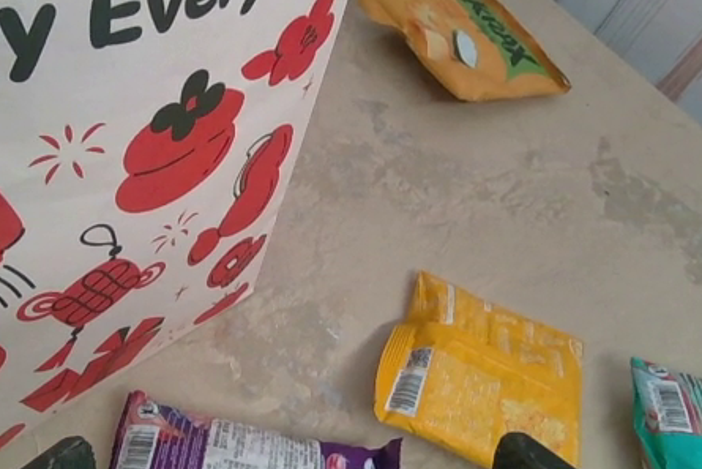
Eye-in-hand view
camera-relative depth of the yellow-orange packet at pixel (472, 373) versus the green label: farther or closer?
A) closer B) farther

A)

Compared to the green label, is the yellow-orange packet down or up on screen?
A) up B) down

B)

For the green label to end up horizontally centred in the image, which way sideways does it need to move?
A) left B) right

A)

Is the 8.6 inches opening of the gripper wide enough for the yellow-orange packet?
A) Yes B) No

A)

